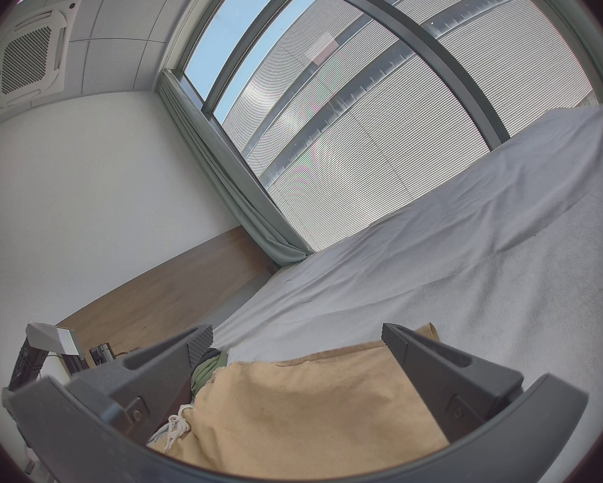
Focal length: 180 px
Input: Can you measure the surface at (210, 204) to the surface at (237, 296)? Tell me briefly.
Output: Roughly 739 millimetres in a straight line.
Input: Estimate the true distance between the surface at (259, 256) and the surface at (392, 226). Tell me briefly.
Output: Around 983 millimetres, point to point.
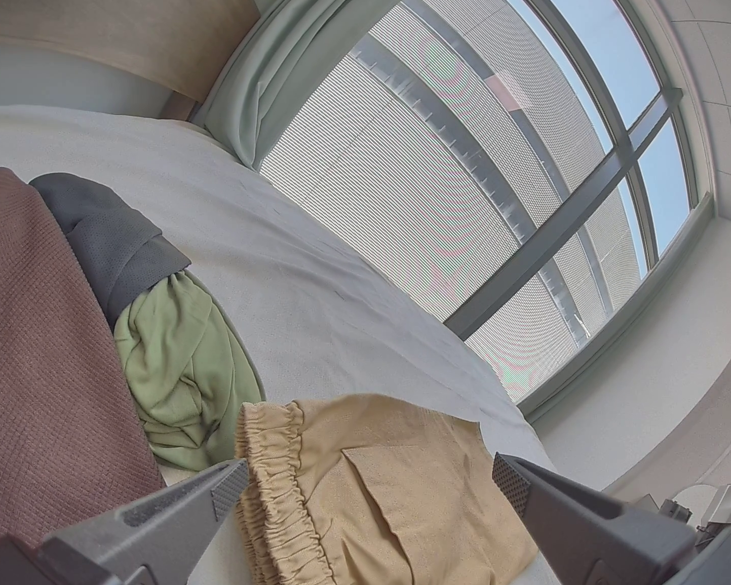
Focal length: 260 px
Input: Can you measure the surface at (571, 216) to the surface at (325, 355)? Tell me briefly.
Output: Roughly 1555 millimetres in a straight line.
Input: Estimate the true distance between the surface at (256, 354) and the surface at (277, 128). Tell me briefly.
Output: Around 945 millimetres, point to point.
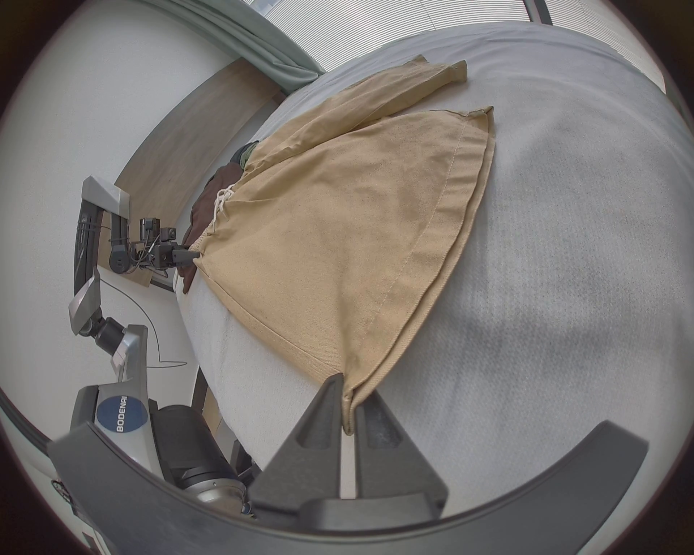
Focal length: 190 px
Input: Can you measure the surface at (236, 283) to the surface at (396, 371)? Tell me briefly.
Output: Roughly 186 millimetres in a straight line.
Input: Estimate the true distance between the surface at (239, 266) and the surface at (323, 317). Tell me briefly.
Output: Around 145 millimetres, point to point.
